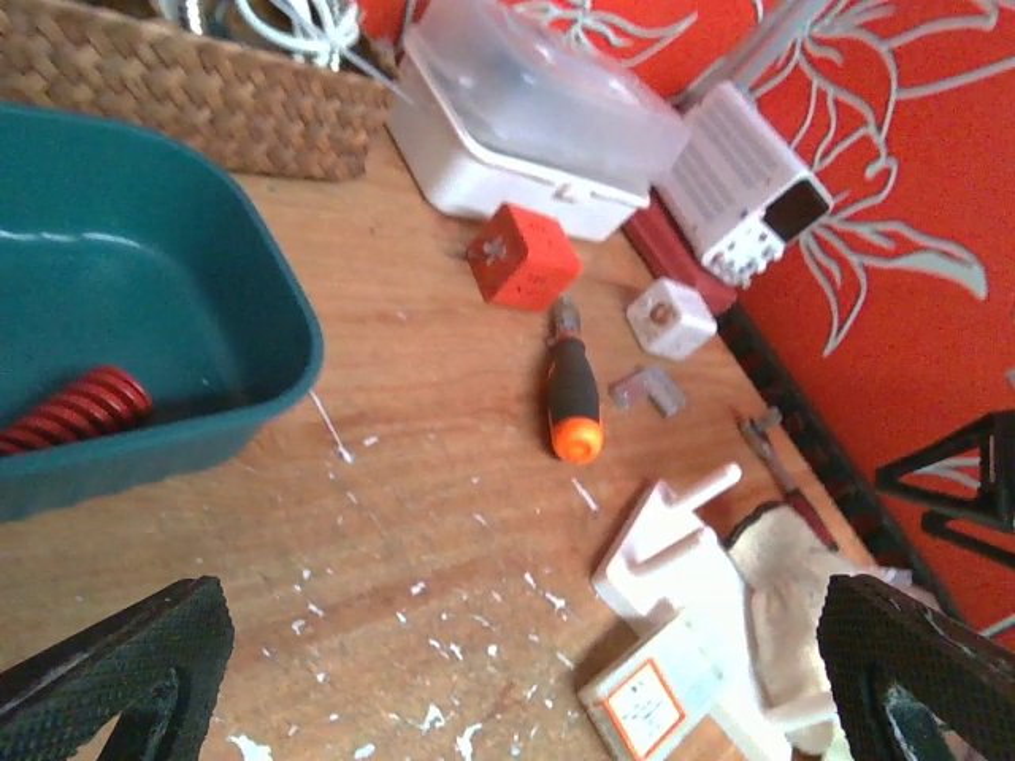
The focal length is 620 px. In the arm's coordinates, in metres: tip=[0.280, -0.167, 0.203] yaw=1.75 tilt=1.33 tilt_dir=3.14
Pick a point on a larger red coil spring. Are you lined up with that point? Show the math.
Larger red coil spring: pixel (103, 403)
Spot straight below the gripper: below the picture
Error right in the picture ≈ -0.090 m
Error up in the picture ≈ 0.122 m
Picture right, in the arm's axes = (cos(yaw), sin(yaw)) = (cos(1.75), sin(1.75)) = (-0.178, 0.984)
Picture up, in the arm's axes = (-sin(yaw), cos(yaw)) = (-0.984, -0.178)
Move = error right * picture right + error up * picture up = -0.090 * (-0.178, 0.984) + 0.122 * (-0.984, -0.178) = (-0.104, -0.110) m
Goal = tip + move = (0.280, -0.167) + (-0.104, -0.110) = (0.176, -0.277) m
Length of the move = sqrt((-0.104)^2 + (-0.110)^2) = 0.151 m
Lined up (within 0.02 m)? 0.151 >= 0.02, so no
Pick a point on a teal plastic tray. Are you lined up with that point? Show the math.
Teal plastic tray: pixel (143, 265)
Spot straight below the gripper: below the picture
Error right in the picture ≈ -0.115 m
Error up in the picture ≈ 0.224 m
Picture right, in the arm's axes = (cos(yaw), sin(yaw)) = (cos(1.75), sin(1.75)) = (-0.178, 0.984)
Picture up, in the arm's axes = (-sin(yaw), cos(yaw)) = (-0.984, -0.178)
Move = error right * picture right + error up * picture up = -0.115 * (-0.178, 0.984) + 0.224 * (-0.984, -0.178) = (-0.200, -0.153) m
Goal = tip + move = (0.280, -0.167) + (-0.200, -0.153) = (0.080, -0.320) m
Length of the move = sqrt((-0.200)^2 + (-0.153)^2) = 0.252 m
Lined up (within 0.02 m)? 0.252 >= 0.02, so no
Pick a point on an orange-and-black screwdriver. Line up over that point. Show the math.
Orange-and-black screwdriver: pixel (573, 395)
Spot straight below the gripper: below the picture
Error right in the picture ≈ 0.146 m
Error up in the picture ≈ 0.262 m
Picture right, in the arm's axes = (cos(yaw), sin(yaw)) = (cos(1.75), sin(1.75)) = (-0.178, 0.984)
Picture up, in the arm's axes = (-sin(yaw), cos(yaw)) = (-0.984, -0.178)
Move = error right * picture right + error up * picture up = 0.146 * (-0.178, 0.984) + 0.262 * (-0.984, -0.178) = (-0.284, 0.097) m
Goal = tip + move = (0.280, -0.167) + (-0.284, 0.097) = (-0.004, -0.070) m
Length of the move = sqrt((-0.284)^2 + 0.097^2) = 0.300 m
Already lined up (within 0.02 m)? 0.300 >= 0.02, so no
